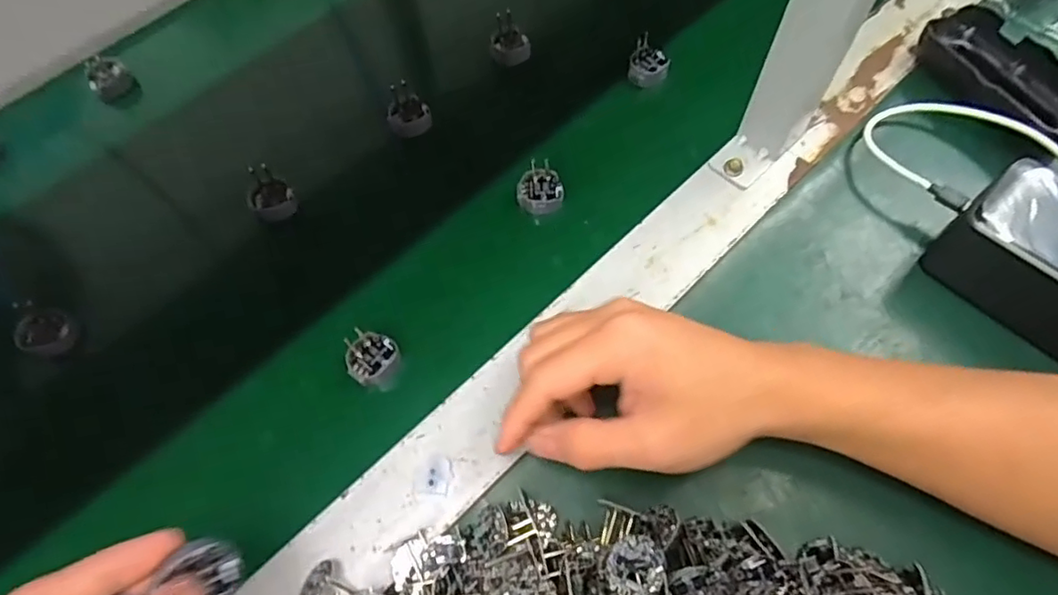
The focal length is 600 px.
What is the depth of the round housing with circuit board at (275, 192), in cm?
39.6
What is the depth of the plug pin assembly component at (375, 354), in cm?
34.6
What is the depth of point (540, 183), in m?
0.374
